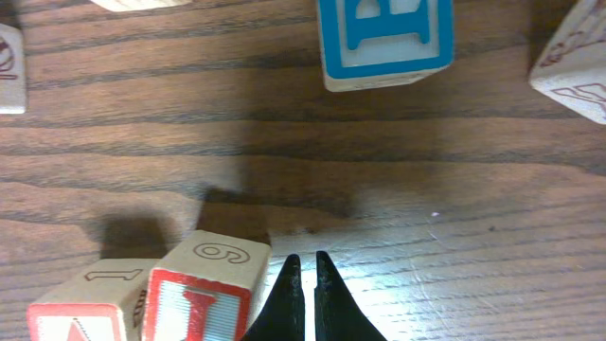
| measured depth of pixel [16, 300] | 4.9 inches |
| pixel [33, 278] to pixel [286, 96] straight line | 4.9 inches |
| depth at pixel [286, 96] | 4.1 inches |
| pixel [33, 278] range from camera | 4.8 inches |
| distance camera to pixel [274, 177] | 4.3 inches |
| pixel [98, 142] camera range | 4.4 inches |
